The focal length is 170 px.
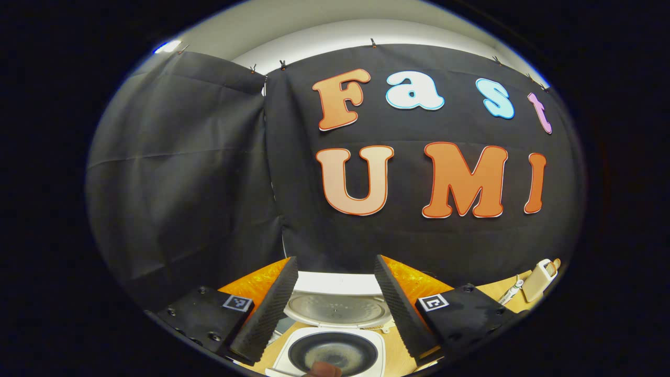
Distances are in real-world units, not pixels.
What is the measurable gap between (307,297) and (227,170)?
2.081ft

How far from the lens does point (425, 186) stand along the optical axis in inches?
20.54

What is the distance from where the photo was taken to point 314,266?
0.82 m

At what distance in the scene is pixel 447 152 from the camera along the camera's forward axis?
46.8cm

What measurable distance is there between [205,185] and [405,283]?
67.1 centimetres

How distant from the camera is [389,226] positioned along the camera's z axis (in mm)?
593

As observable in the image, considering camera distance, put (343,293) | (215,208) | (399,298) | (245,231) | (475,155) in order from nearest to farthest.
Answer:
(399,298), (343,293), (475,155), (215,208), (245,231)

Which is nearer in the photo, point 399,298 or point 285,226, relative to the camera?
point 399,298

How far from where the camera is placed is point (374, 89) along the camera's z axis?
0.56m

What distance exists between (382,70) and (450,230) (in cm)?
79.3

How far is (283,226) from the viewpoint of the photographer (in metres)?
0.89

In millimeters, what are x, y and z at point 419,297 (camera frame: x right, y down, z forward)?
(50, 71, 71)

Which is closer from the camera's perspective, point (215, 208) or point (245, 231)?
point (215, 208)

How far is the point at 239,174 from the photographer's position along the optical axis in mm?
673

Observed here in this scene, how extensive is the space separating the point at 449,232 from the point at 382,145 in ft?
1.46

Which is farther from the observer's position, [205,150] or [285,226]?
[285,226]

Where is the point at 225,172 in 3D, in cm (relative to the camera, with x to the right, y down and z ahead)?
(-45.8, -9.3, 59.1)

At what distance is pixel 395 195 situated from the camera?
573 millimetres

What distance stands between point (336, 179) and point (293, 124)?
408mm

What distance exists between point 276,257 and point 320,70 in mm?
1203

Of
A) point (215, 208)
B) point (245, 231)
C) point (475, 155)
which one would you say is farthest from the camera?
point (245, 231)

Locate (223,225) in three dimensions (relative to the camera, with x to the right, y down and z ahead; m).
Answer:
(-0.453, 0.154, 0.562)

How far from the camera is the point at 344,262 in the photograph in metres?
0.70
